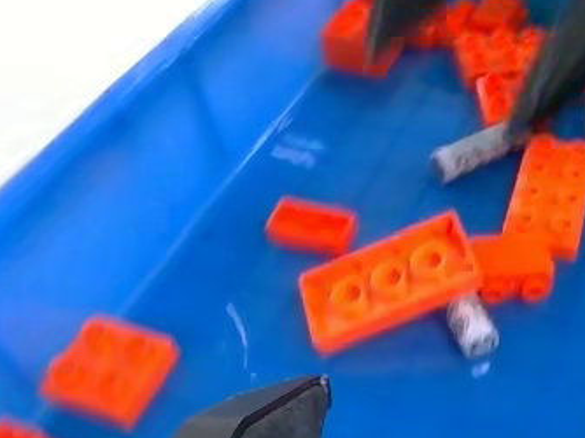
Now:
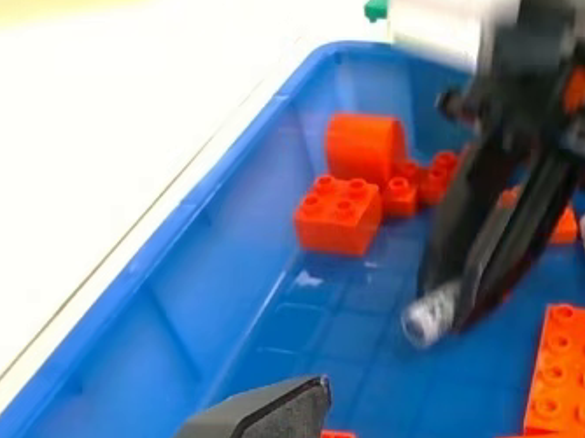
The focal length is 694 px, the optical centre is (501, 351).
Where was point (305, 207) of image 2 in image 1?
[334, 24]
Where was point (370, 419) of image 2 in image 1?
[370, 206]
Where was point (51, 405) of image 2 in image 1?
[100, 135]
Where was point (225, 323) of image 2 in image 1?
[250, 114]
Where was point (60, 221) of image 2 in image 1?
[105, 19]
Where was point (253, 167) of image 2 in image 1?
out of view
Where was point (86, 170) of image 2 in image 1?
out of view
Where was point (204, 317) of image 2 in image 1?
[232, 102]
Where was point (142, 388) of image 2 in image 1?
[175, 148]
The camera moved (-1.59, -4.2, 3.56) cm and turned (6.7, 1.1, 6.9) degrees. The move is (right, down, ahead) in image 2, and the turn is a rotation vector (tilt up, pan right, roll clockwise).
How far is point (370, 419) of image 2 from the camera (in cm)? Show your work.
Same point in image 1: (370, 206)
Lens distortion: small
Without the rotation = (370, 206) rotated by (-6.7, -1.1, -6.9) degrees = (347, 306)
Disparity in y = 306 - 419 = -113 px
Pixels from centre = 306 - 351 = -45 px
Depth = (focal length * move down - pixels from centre * move ahead) / disparity = (694 * (-4.2) - (-45) * 3.56) / (-113) = (-2914.8 - (-160.2)) / (-113) = -2754.6 / (-113) = 24.4 cm
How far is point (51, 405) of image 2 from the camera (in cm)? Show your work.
Same point in image 1: (100, 135)
Lens distortion: small
Without the rotation = (100, 135) rotated by (-6.7, -1.1, -6.9) degrees = (74, 268)
Disparity in y = 268 - 405 = -137 px
Pixels from centre = 268 - 351 = -83 px
Depth = (focal length * move down - pixels from centre * move ahead) / disparity = (694 * (-4.2) - (-83) * 3.56) / (-137) = (-2914.8 - (-295.48)) / (-137) = -2619.32 / (-137) = 19.1 cm
